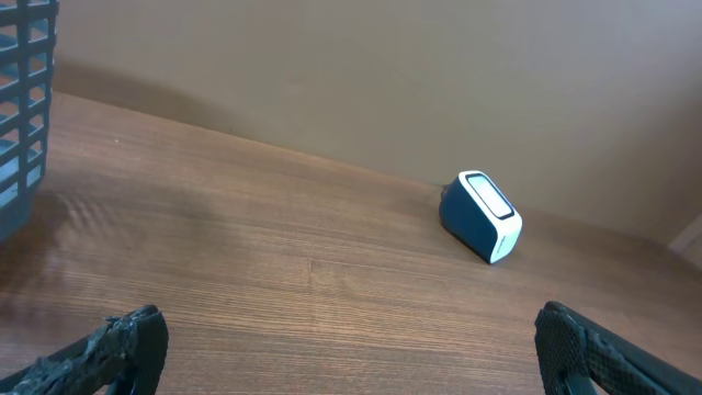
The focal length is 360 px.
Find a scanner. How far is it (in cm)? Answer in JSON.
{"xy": [480, 215], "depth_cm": 49.9}
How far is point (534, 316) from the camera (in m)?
0.440
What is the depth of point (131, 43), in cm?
49.9
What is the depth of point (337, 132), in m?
0.614
